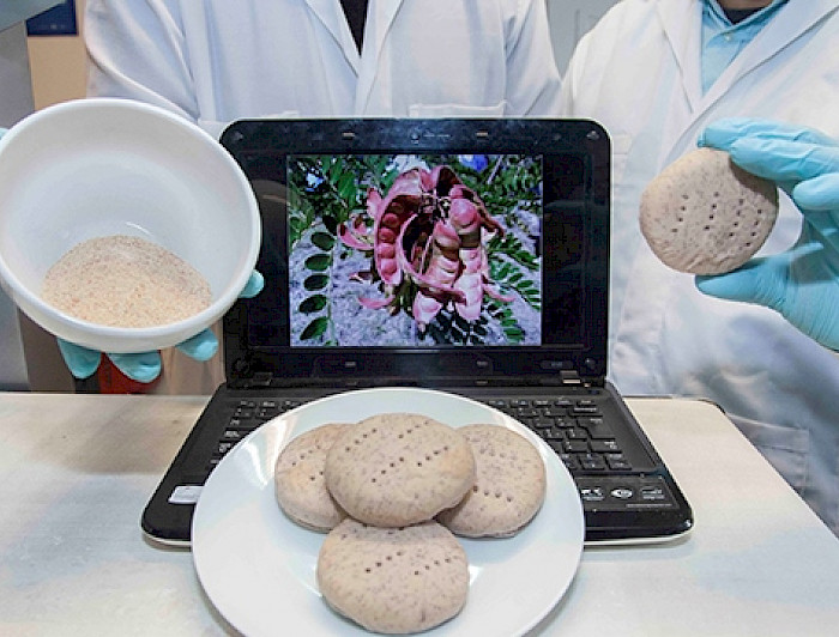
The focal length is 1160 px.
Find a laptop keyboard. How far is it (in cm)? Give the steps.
Location: (538, 414)
Edge pixels: (229, 422), (617, 436)
Size in the image = √((617 − 229)² + (436 − 422)²) = 388 px
Actual size ≈ 23.7 cm
Distance from the camera = focal length × actual size ÷ size in the image = 1160 × 23.7 ÷ 388 = 70.9 cm
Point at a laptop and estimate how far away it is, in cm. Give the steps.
Location: (434, 296)
Edge pixels: (261, 248), (602, 349)
Size in the image = √((602 − 261)² + (349 − 248)²) = 356 px
Actual size ≈ 23.4 cm
Distance from the camera = focal length × actual size ÷ size in the image = 1160 × 23.4 ÷ 356 = 76.2 cm
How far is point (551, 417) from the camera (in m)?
0.716
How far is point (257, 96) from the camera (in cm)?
95.7
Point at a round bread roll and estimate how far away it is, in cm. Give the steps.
Location: (393, 575)
Edge pixels: (318, 566), (468, 583)
Size in the image = √((468 − 318)² + (583 − 566)²) = 151 px
Actual size ≈ 7.1 cm
Distance from the camera = focal length × actual size ÷ size in the image = 1160 × 7.1 ÷ 151 = 54.5 cm
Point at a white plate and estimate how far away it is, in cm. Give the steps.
Location: (285, 550)
Edge pixels: (192, 528), (580, 539)
Size in the image = √((580 − 192)² + (539 − 528)²) = 388 px
Actual size ≈ 19.5 cm
Distance from the camera = focal length × actual size ÷ size in the image = 1160 × 19.5 ÷ 388 = 58.3 cm
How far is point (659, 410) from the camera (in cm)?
78.7
